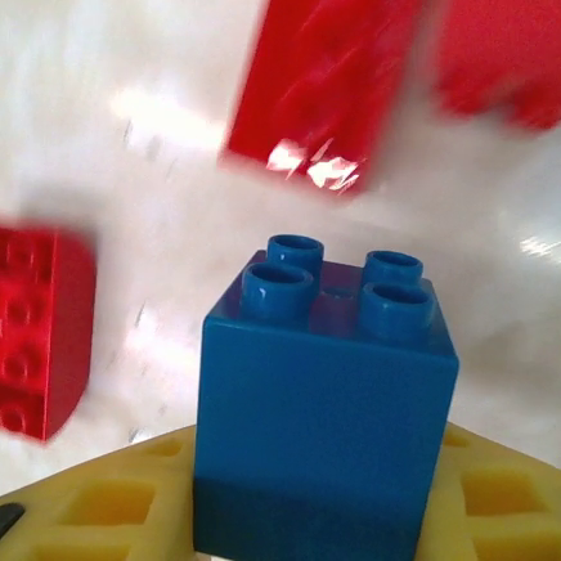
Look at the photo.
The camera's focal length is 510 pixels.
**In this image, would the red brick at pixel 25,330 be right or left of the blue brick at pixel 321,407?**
left

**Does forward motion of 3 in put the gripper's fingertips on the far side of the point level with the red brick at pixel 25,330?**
yes

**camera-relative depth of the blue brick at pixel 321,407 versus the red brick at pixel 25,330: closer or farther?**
closer

